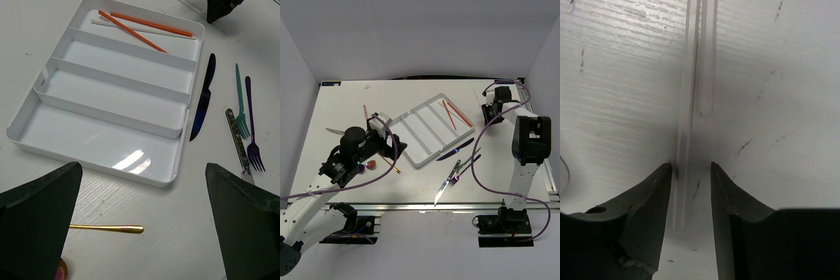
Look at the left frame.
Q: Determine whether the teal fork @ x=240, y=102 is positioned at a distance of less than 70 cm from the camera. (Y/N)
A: Y
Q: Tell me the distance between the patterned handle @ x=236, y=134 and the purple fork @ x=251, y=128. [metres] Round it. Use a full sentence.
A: The direct distance between the patterned handle @ x=236, y=134 and the purple fork @ x=251, y=128 works out to 0.04 m.
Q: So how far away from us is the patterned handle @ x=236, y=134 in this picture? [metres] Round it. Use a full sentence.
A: The patterned handle @ x=236, y=134 lies at roughly 0.42 m from the camera.
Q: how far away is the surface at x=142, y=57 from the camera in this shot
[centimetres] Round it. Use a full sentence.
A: Looking through the camera, the surface at x=142, y=57 is about 47 cm away.
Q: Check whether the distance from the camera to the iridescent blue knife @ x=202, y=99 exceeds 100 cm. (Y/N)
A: N
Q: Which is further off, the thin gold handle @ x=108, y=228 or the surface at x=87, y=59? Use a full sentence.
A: Looking at the thin gold handle @ x=108, y=228 and the surface at x=87, y=59, the one further back is the surface at x=87, y=59.
